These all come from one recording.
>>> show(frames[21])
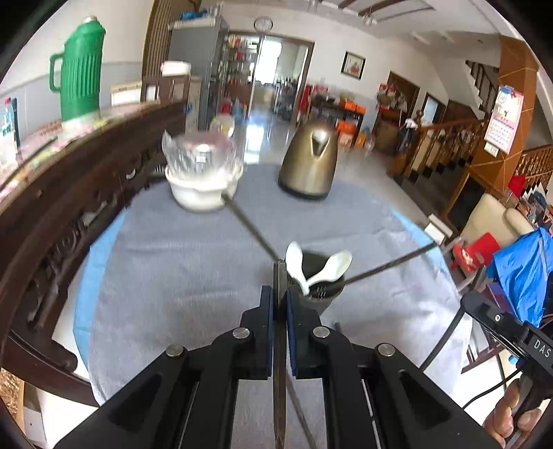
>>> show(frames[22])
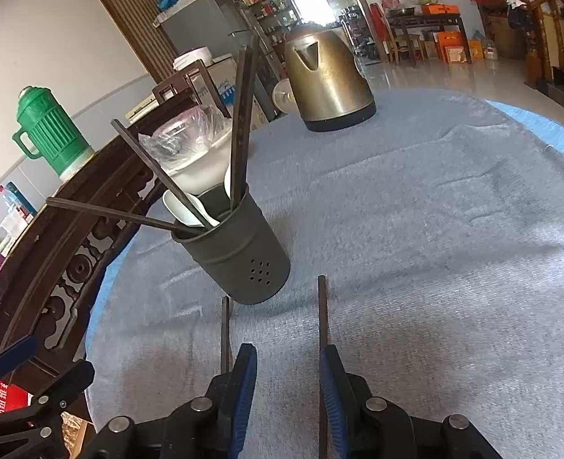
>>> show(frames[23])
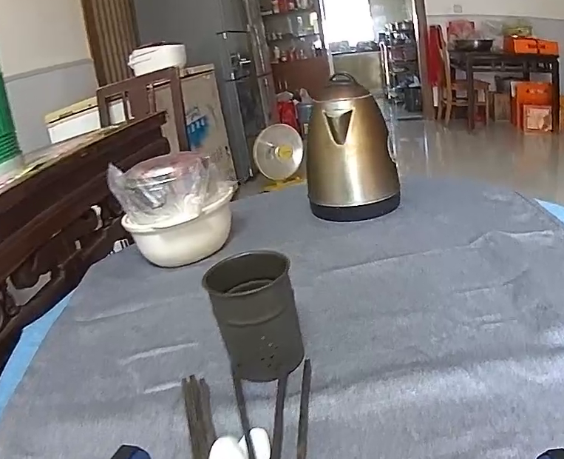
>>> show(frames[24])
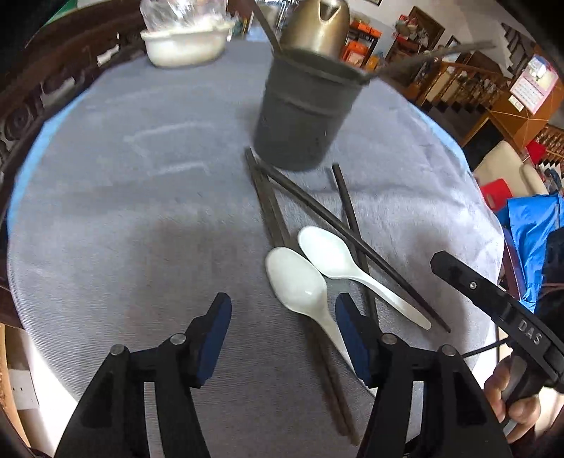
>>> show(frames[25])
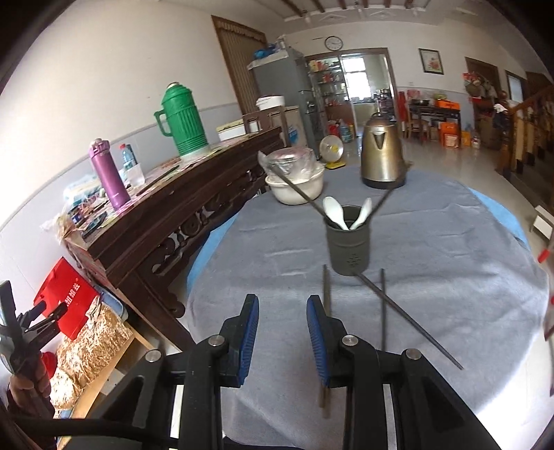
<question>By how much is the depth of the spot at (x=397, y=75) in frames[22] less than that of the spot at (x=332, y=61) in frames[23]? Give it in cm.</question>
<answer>200.0 centimetres.</answer>
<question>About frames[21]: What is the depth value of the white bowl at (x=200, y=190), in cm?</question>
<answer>40.7 centimetres.</answer>
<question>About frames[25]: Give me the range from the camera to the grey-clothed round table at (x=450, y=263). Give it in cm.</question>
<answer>29.5 centimetres.</answer>
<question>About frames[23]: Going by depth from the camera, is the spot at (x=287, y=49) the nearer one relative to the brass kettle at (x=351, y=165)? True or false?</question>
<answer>False.</answer>
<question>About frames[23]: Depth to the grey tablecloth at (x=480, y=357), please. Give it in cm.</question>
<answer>36.9 centimetres.</answer>
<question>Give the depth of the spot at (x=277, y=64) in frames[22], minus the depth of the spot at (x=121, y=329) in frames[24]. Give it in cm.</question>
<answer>326.2 centimetres.</answer>
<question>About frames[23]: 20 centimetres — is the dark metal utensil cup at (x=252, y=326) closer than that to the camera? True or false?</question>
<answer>False.</answer>
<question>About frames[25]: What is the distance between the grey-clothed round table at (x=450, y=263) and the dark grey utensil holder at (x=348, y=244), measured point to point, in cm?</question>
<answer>20.9 centimetres.</answer>
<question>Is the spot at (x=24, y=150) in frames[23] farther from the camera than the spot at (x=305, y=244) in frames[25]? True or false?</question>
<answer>True.</answer>
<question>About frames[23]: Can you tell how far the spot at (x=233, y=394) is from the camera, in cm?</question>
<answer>39.5 centimetres.</answer>
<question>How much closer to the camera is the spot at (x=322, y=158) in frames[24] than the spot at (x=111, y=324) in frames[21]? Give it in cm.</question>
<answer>3.3 centimetres.</answer>
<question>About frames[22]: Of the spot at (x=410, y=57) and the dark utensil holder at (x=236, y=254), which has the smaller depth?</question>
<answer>The dark utensil holder at (x=236, y=254).</answer>
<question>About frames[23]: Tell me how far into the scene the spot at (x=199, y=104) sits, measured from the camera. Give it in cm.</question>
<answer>249.8 centimetres.</answer>
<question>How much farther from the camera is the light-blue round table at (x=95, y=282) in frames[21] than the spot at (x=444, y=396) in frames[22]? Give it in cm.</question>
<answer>12.5 centimetres.</answer>
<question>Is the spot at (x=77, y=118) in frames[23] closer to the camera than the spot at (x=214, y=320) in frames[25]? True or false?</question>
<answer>False.</answer>
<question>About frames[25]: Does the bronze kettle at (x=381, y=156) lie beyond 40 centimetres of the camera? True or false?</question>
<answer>True.</answer>
